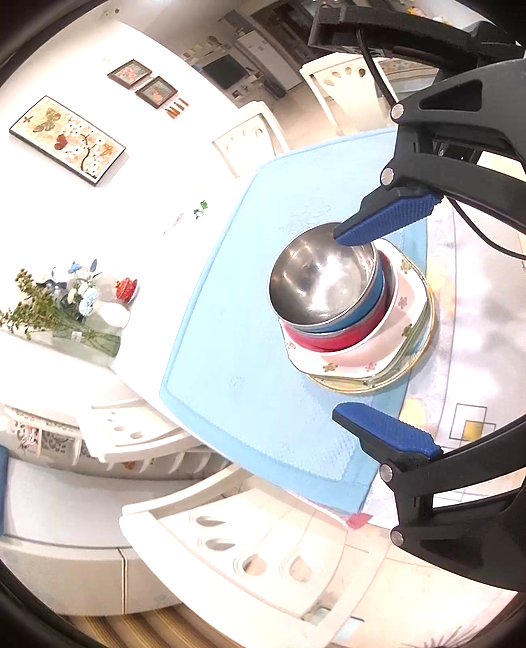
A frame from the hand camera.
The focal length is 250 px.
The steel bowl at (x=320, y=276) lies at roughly 259 mm from the camera.
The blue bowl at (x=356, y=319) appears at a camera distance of 207 mm.
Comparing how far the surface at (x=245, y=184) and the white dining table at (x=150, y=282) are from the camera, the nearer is the surface at (x=245, y=184).
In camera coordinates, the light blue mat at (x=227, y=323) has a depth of 476 mm.
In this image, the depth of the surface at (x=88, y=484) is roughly 697 mm.
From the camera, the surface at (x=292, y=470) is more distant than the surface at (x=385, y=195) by 216 mm.
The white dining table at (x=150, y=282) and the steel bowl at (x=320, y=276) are 811 mm apart.
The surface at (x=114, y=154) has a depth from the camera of 782 mm.
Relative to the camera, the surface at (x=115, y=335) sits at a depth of 890 mm.
